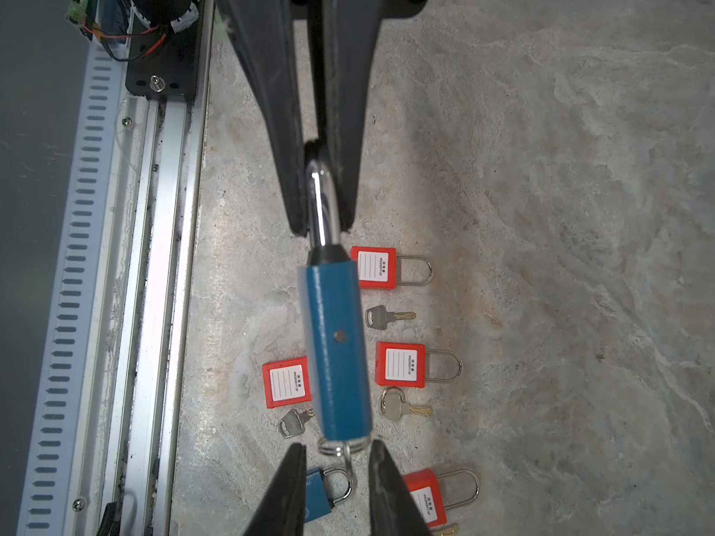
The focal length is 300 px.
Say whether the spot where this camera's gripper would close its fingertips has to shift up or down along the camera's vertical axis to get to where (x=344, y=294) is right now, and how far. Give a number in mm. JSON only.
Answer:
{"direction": "up", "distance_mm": 51}

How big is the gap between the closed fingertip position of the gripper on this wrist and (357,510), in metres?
0.250

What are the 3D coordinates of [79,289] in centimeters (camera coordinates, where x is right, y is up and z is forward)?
(-27.9, -2.0, 27.5)

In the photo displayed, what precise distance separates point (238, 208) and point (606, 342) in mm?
418

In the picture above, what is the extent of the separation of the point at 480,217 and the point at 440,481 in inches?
10.28

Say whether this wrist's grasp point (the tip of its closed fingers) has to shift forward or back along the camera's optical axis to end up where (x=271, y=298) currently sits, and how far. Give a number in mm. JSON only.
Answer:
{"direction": "forward", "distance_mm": 215}

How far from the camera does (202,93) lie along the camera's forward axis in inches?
13.12

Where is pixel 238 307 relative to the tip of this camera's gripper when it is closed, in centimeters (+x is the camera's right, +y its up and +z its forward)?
(-11.4, 1.8, 20.9)

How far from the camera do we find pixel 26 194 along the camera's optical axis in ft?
0.933

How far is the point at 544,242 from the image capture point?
0.358 meters

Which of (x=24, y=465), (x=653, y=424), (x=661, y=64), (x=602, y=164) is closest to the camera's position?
(x=24, y=465)

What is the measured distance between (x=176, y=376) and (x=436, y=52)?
0.443 meters

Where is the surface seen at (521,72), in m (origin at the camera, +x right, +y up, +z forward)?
(0.191, 0.215, 0.394)

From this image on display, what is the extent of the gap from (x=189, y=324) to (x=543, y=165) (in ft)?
1.387

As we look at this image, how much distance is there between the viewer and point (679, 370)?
0.352 m

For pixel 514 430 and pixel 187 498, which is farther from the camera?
pixel 514 430

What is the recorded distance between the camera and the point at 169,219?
0.995ft

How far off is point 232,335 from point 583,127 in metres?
0.456

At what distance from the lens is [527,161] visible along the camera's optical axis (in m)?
0.373

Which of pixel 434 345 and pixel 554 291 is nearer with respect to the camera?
pixel 434 345

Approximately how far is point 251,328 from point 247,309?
19mm

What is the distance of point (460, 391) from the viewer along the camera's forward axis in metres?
0.314

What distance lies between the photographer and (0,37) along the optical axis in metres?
0.312

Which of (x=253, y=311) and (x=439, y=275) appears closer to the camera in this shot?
(x=253, y=311)

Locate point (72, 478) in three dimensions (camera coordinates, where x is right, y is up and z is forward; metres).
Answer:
(-0.267, -0.183, 0.244)

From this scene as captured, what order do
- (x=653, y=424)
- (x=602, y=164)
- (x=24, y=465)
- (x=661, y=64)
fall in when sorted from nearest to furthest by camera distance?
(x=24, y=465) < (x=653, y=424) < (x=602, y=164) < (x=661, y=64)

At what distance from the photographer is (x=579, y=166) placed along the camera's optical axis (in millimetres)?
381
